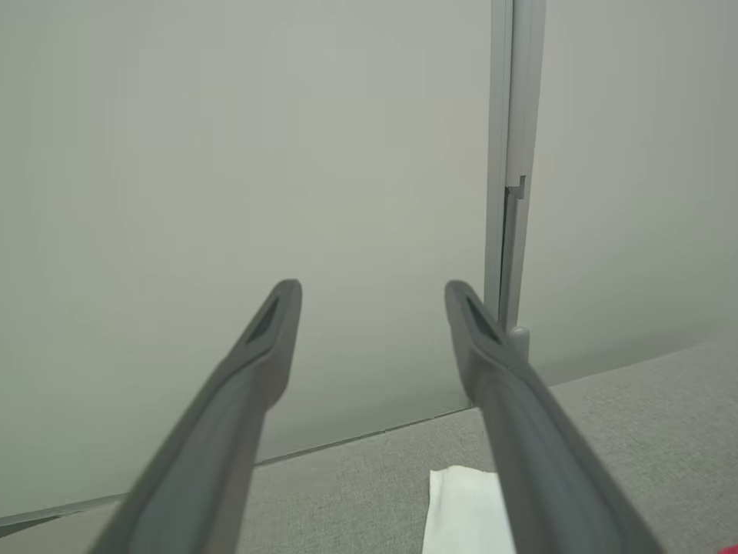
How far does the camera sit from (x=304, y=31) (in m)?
0.400

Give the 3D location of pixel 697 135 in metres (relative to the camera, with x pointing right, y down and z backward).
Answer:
(0.501, -0.216, -0.531)

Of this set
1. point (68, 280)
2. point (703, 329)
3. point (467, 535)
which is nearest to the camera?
point (467, 535)

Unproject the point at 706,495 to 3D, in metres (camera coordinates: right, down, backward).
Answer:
(0.228, 0.148, -0.237)

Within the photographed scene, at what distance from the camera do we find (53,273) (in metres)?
0.467

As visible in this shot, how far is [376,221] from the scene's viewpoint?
50.9 cm

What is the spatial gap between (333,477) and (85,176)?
1.366ft

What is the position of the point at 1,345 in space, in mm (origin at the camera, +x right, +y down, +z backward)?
(-481, 90, -496)

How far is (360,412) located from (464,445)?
36.9 centimetres

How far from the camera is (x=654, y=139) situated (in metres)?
0.523

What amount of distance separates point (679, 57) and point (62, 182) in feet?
2.612

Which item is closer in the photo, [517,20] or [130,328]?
[517,20]

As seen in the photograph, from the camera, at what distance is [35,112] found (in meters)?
0.391

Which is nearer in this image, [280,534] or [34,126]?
[280,534]

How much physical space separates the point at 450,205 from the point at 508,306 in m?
0.212

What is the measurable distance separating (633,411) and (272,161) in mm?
451

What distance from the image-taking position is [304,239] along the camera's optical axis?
504 mm

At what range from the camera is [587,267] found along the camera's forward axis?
606 mm

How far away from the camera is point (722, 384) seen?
1.075 feet

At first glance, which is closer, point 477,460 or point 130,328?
point 477,460

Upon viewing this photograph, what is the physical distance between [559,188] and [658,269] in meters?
0.280

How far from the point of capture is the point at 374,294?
1.835 feet

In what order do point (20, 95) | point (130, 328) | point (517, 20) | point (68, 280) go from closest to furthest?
point (20, 95) < point (517, 20) < point (68, 280) < point (130, 328)
